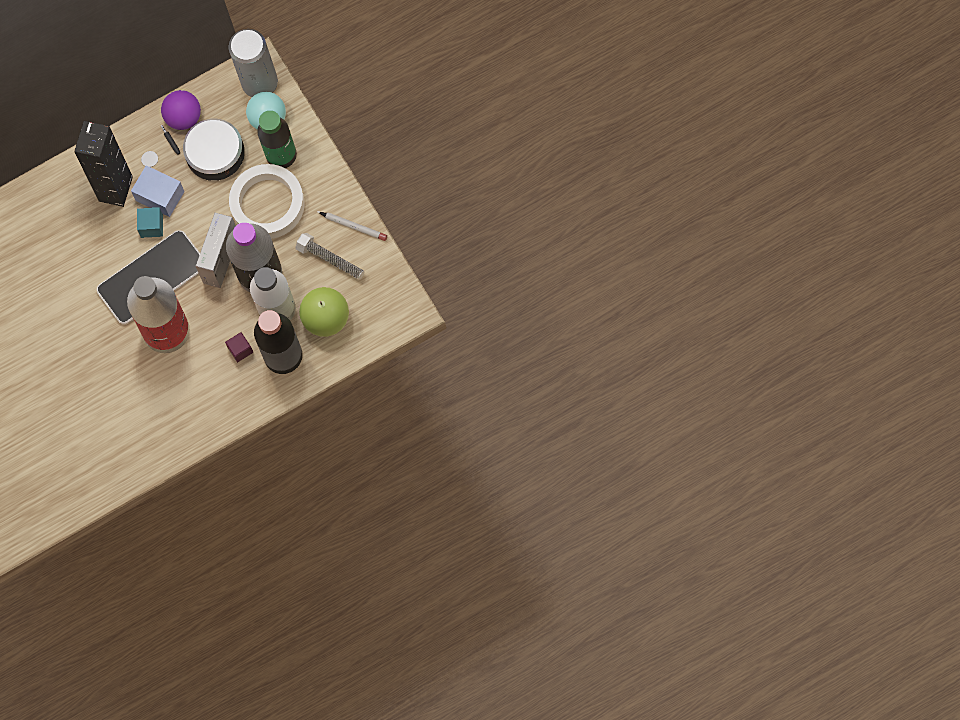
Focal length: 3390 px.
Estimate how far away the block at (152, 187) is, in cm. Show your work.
Actual size ≈ 6.5 cm
Endpoints: (137, 180), (178, 201)
Size in the image = √((178 − 137)² + (201 − 180)²) = 46 px
Distance from the camera = focal length × actual size / size in the image = 3390 × 6.5 / 46 = 479.0 cm
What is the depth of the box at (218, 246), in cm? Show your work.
Actual size ≈ 9.9 cm
Endpoints: (206, 283), (228, 216)
Size in the image = √((228 − 206)² + (283 − 216)²) = 71 px
Distance from the camera = focal length × actual size / size in the image = 3390 × 9.9 / 71 = 472.7 cm
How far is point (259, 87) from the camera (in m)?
4.836
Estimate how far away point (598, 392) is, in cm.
542.4
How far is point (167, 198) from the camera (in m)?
4.796
